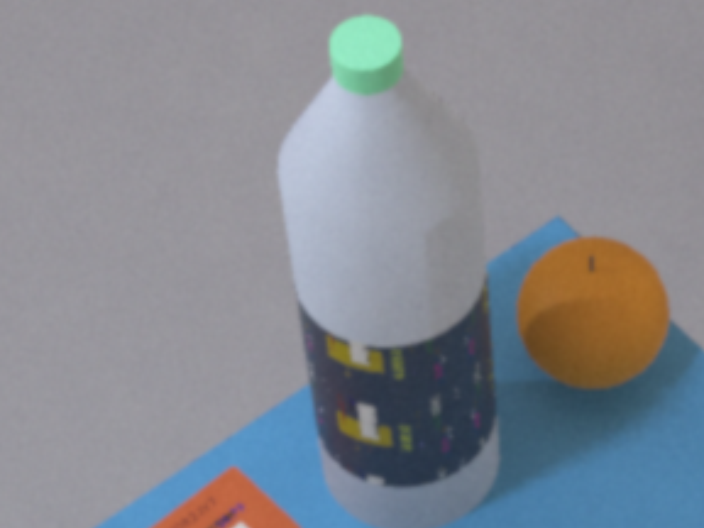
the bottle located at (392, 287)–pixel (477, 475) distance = 0.2 metres
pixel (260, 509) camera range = 1.5 metres
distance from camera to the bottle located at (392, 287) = 1.4 metres
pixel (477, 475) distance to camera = 1.5 metres
